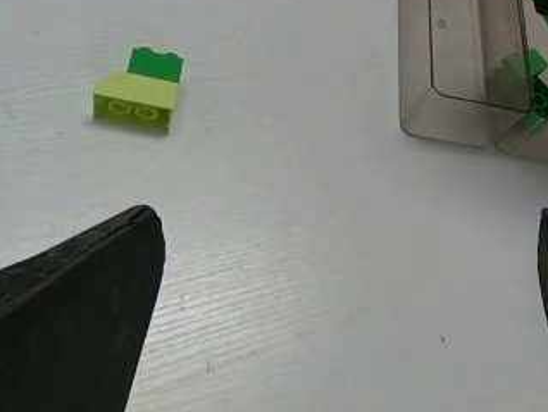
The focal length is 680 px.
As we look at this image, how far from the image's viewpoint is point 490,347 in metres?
0.444

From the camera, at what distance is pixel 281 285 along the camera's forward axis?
0.429 metres

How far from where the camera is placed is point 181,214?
432 millimetres

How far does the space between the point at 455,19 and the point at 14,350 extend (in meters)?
0.518

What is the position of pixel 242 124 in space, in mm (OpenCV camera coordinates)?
(-21, -55, 465)

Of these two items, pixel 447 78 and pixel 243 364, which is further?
pixel 447 78

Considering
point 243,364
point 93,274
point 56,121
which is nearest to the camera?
point 93,274

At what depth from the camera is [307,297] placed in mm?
430

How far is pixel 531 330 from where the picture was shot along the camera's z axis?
45.6cm

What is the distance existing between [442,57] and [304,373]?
0.274 meters

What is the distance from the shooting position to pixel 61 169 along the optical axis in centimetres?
42.6

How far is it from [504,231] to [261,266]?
0.183 metres

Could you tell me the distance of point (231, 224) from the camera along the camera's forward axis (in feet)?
1.433

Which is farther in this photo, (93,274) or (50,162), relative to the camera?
(50,162)

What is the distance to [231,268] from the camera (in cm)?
42.6

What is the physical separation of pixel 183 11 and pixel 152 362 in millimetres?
244

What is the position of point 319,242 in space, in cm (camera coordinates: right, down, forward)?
(3.1, 2.3, 44.5)
